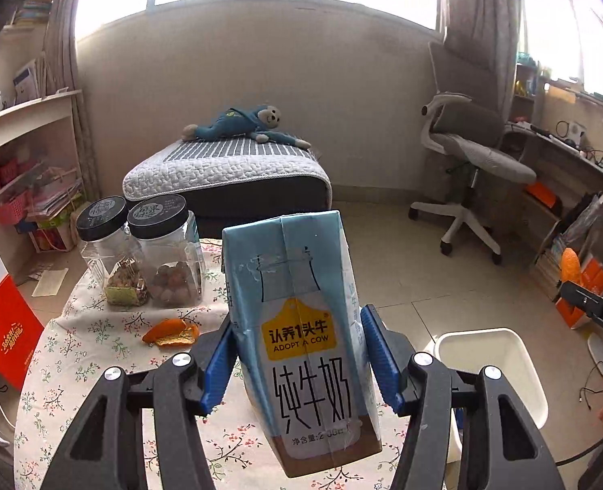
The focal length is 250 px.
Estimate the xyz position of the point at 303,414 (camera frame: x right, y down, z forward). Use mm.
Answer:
(1, 67, 82)

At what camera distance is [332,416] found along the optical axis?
83 mm

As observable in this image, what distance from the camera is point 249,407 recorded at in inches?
9.58

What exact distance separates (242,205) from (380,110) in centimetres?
93.2

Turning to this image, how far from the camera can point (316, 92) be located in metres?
1.00

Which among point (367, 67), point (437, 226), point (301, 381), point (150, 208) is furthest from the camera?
point (437, 226)

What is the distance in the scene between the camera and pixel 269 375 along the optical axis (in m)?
0.09

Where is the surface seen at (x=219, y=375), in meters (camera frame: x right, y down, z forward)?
(-0.029, 0.046, 0.076)

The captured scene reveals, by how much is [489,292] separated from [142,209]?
1134mm

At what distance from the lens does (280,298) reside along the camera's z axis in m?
0.09

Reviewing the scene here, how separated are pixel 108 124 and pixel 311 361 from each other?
1.40 metres

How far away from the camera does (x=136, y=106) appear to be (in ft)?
2.83

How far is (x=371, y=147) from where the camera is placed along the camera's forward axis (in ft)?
3.93

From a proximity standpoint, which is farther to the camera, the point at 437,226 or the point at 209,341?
the point at 437,226

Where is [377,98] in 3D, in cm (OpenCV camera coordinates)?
(37.8, -72.8, 104.9)

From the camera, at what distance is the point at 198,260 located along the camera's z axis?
0.37m

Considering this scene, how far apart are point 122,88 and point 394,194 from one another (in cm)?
158.4

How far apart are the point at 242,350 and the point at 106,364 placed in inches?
12.92

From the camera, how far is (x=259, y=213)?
2.057 ft

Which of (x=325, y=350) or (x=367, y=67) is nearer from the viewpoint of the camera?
(x=325, y=350)

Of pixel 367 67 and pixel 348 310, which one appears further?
pixel 367 67

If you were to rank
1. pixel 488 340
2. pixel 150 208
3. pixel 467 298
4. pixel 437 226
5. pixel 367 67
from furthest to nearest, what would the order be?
1. pixel 437 226
2. pixel 367 67
3. pixel 467 298
4. pixel 488 340
5. pixel 150 208

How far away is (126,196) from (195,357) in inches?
25.70
